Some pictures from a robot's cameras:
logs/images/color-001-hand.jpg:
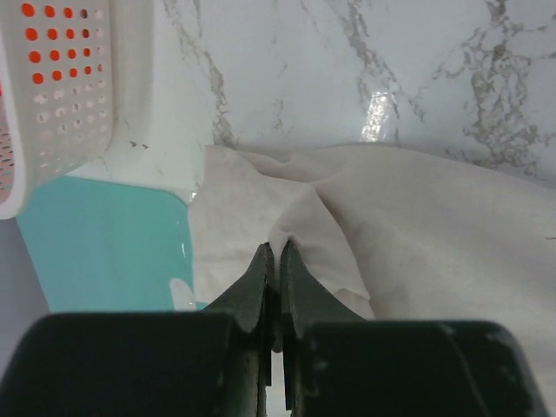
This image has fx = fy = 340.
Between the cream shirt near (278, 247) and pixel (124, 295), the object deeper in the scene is pixel (124, 295).
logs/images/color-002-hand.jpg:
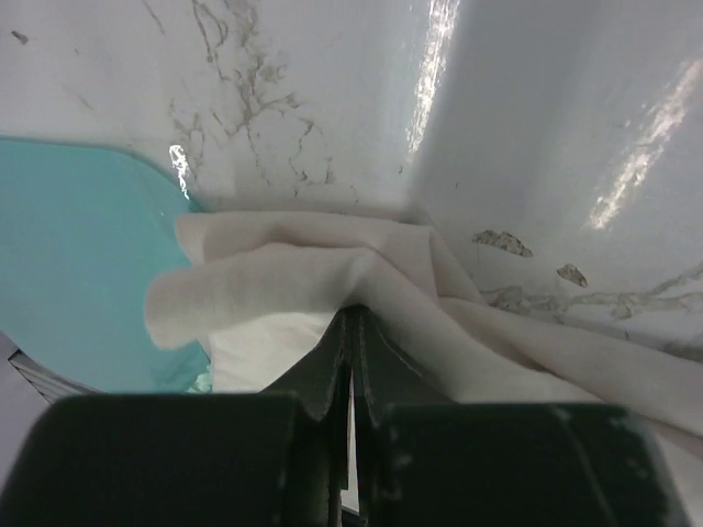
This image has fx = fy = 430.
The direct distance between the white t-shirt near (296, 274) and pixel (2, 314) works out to 13.6 inches.
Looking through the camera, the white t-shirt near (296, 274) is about 5.2 inches away.
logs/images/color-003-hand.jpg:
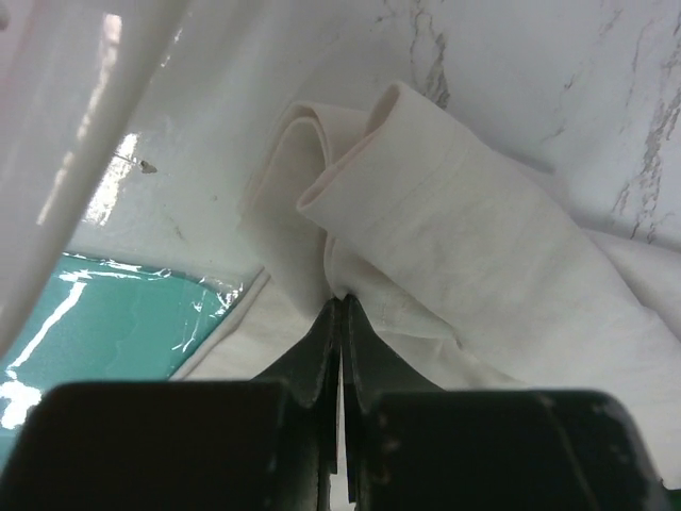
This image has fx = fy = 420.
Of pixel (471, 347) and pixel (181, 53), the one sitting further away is pixel (471, 347).
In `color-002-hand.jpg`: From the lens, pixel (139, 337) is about 10.5 inches away.
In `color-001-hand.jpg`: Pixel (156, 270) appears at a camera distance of 12.7 inches.
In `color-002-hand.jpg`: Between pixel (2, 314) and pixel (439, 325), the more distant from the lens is pixel (2, 314).
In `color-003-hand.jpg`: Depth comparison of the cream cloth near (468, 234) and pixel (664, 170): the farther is pixel (664, 170).
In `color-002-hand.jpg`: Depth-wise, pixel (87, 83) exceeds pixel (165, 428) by 4.1 inches.
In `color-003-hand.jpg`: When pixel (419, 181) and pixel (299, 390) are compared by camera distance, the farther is pixel (419, 181).
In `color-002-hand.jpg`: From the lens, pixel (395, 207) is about 4.9 inches away.
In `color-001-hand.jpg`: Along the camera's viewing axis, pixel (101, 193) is 12.6 inches out.
